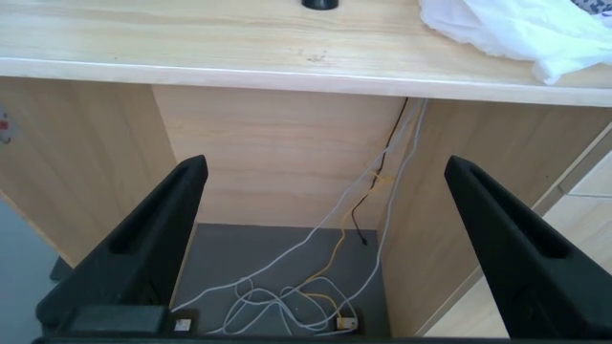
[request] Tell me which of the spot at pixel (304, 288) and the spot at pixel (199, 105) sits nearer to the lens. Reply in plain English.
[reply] Between the spot at pixel (304, 288) and the spot at pixel (199, 105), the one more in the foreground is the spot at pixel (199, 105).
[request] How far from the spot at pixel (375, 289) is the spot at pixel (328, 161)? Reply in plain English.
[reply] As the crow flies, the spot at pixel (328, 161) to the spot at pixel (375, 289) is 524 millimetres.
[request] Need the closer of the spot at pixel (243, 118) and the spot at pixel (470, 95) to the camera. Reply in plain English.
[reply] Out of the spot at pixel (243, 118) and the spot at pixel (470, 95), closest to the camera is the spot at pixel (470, 95).
